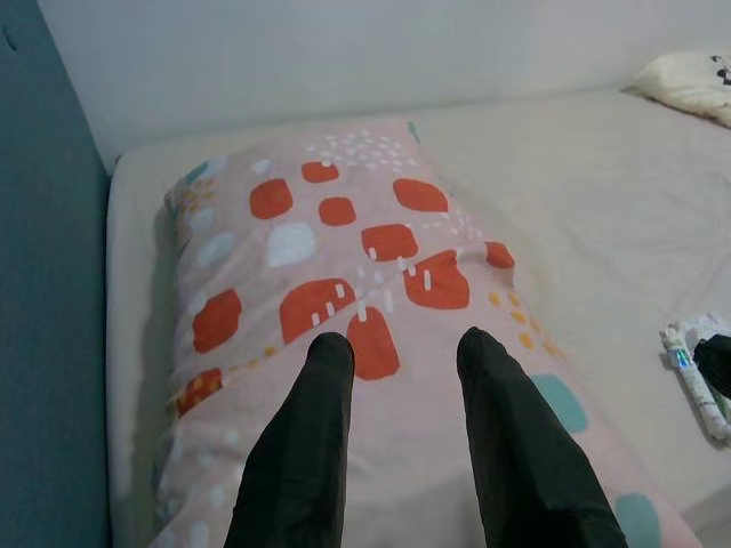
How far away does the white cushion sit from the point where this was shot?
104.8cm
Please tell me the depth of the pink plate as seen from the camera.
pink plate not found
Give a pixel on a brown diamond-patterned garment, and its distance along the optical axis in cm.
not visible
